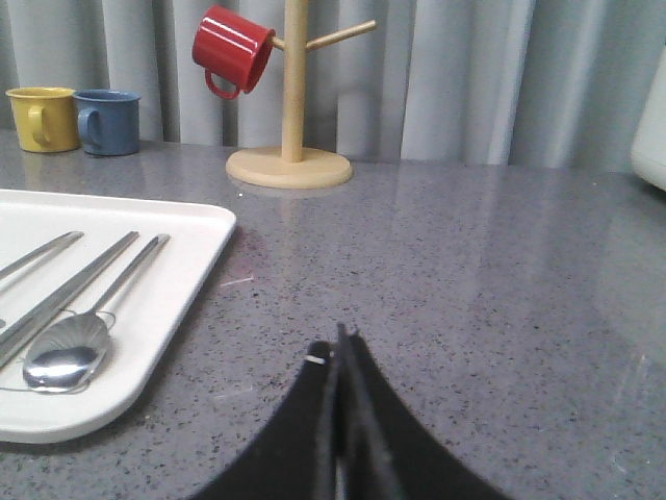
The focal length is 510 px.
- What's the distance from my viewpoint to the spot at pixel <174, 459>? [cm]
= 21.1
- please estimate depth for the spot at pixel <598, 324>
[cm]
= 32.6
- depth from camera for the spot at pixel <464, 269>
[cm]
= 38.9
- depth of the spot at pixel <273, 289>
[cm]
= 34.3
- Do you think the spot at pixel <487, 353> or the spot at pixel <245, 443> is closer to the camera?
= spot at pixel <245, 443>
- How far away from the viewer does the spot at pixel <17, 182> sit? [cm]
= 51.0
